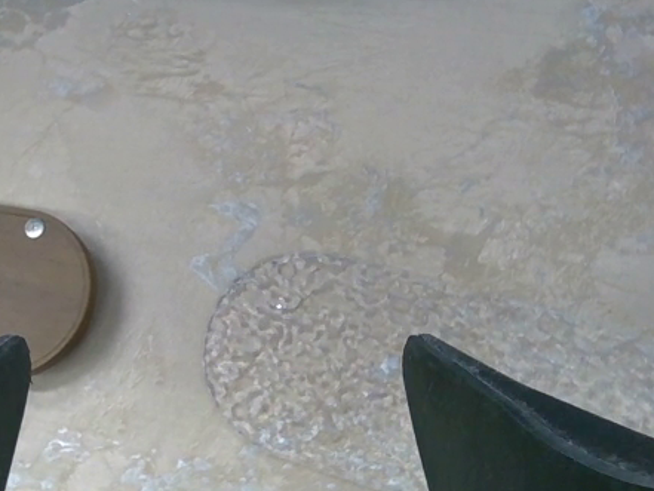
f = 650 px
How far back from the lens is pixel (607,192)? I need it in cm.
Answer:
About 39.8 cm
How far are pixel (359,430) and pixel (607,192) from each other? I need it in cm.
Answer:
About 19.7 cm
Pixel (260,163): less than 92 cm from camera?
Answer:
Yes
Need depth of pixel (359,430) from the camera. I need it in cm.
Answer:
About 34.9 cm
